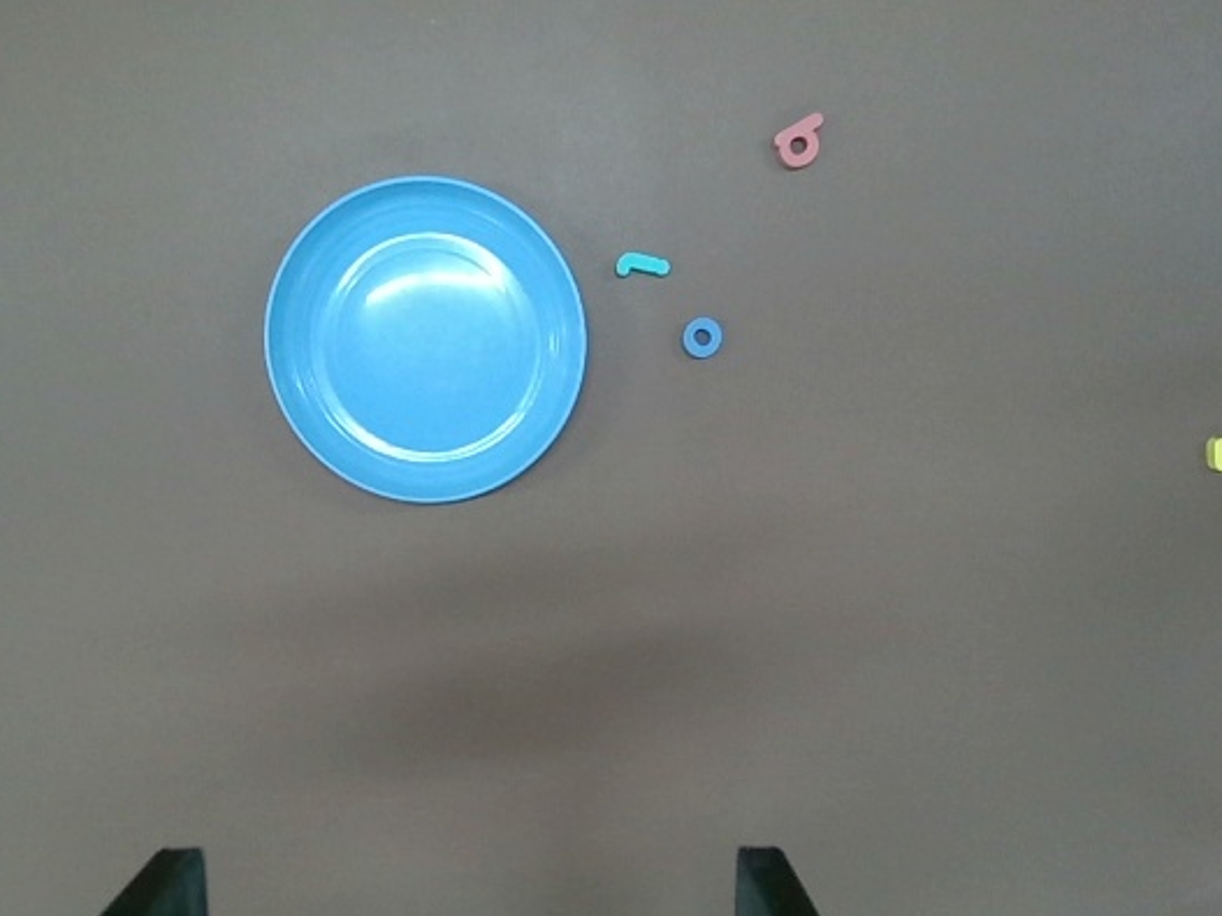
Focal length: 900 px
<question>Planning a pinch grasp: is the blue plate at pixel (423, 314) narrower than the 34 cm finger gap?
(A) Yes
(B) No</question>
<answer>A</answer>
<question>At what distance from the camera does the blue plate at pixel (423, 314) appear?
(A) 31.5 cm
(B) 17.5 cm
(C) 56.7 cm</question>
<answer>C</answer>
